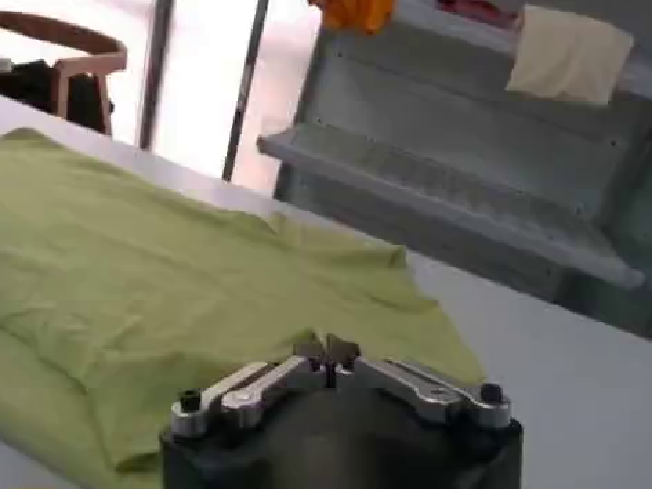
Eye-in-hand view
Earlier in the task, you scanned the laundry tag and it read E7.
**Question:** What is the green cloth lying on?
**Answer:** The green cloth is lying on a pale table.

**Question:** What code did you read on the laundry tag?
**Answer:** E7

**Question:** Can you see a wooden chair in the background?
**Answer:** Yes, at the upper left.

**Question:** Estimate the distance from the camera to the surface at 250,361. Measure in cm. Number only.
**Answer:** 28.3

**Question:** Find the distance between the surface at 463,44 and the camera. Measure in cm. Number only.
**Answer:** 124.3

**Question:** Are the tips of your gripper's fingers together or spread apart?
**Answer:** The tips of my gripper's fingers are together.

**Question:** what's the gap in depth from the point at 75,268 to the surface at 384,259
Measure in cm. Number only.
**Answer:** 16.3

